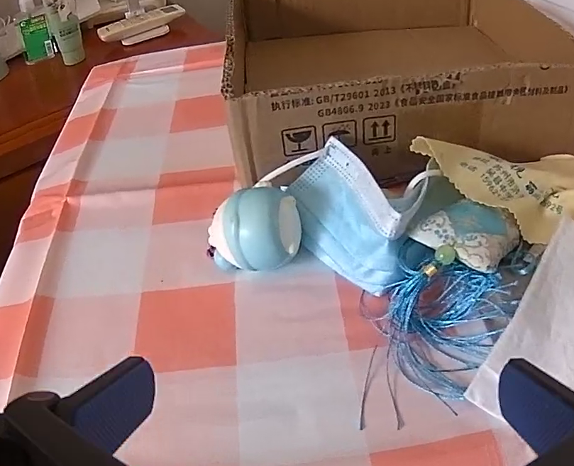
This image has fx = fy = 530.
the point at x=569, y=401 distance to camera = 92 millimetres
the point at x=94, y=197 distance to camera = 354 millimetres
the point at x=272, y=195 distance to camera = 277 millimetres
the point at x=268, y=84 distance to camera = 431 millimetres
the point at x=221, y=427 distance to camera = 228 millimetres
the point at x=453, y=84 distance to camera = 290 millimetres
